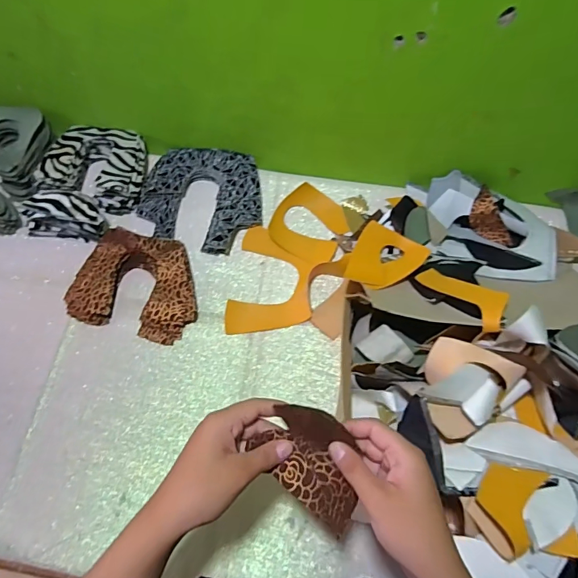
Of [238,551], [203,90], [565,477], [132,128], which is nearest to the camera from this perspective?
[565,477]

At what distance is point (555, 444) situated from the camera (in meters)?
0.468

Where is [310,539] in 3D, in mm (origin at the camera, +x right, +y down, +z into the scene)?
(22, 280, 516)

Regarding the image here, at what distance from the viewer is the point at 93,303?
0.589 meters

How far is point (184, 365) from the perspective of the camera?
58.6 centimetres

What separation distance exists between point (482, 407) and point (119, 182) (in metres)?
0.576

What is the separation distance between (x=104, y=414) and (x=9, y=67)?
0.540 metres

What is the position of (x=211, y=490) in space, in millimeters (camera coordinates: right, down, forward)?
(-59, 150, 335)

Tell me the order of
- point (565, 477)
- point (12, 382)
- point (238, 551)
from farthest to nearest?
point (12, 382) > point (238, 551) > point (565, 477)

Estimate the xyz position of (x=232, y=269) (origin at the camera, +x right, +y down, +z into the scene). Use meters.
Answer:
(-0.088, -0.032, 0.651)

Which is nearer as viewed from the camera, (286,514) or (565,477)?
(565,477)

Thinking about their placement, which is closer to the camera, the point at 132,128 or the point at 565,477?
the point at 565,477

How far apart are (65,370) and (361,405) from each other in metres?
0.392

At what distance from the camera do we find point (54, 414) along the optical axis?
1.812 ft

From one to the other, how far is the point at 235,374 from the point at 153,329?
0.425 feet

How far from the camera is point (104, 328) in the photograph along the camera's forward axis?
60.0 centimetres

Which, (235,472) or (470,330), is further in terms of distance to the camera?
(470,330)

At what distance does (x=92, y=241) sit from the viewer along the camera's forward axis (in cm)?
65.7

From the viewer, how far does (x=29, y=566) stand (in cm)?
48.4

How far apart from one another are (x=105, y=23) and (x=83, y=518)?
623mm

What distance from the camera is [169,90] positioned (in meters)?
0.634

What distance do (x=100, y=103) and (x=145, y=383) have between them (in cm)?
44.9

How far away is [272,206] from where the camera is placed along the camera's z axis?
2.336 ft
